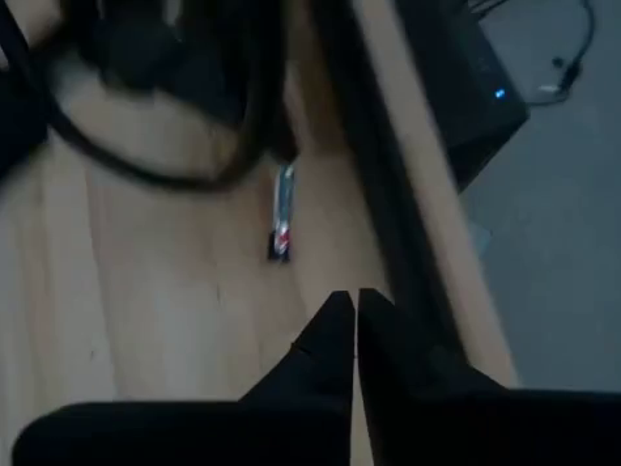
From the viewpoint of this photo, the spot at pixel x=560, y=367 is 84.4 cm away.
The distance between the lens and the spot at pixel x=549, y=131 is 95.0 cm.
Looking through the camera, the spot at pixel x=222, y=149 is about 21.4 cm away.
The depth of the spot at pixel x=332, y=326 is 8.2 cm.
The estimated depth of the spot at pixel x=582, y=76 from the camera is 97.5 cm.
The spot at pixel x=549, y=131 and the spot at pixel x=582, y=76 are 16.1 cm apart.
